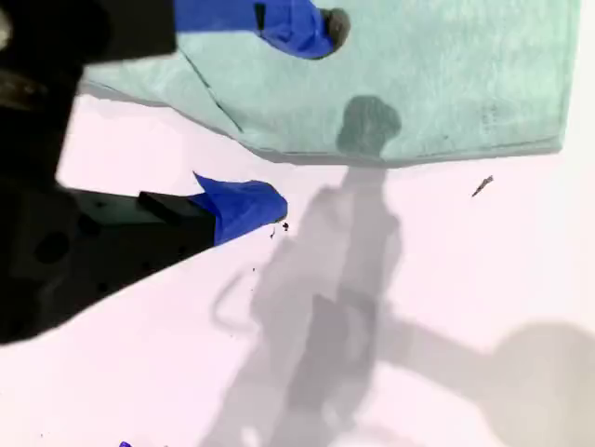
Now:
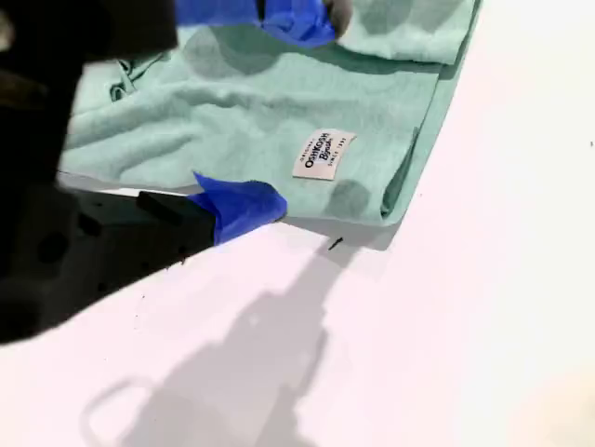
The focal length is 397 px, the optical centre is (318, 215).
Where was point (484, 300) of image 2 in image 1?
out of view
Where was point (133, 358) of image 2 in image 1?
[254, 350]
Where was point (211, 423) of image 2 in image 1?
[347, 432]
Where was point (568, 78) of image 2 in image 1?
out of view
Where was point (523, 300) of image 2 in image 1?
out of view
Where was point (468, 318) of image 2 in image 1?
out of view
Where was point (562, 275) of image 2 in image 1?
out of view
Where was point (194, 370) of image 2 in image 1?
[318, 369]
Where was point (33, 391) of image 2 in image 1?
[173, 373]
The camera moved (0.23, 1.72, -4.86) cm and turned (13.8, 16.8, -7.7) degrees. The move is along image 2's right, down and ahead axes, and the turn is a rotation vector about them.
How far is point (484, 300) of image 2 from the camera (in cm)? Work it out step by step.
Match in image 1: out of view, so can't triangulate
Estimated depth ~ 14.0 cm
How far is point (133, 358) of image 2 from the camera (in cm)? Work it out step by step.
Match in image 1: (254, 350)
Lens distortion: too large to triangulate
Estimated depth ~ 16.9 cm
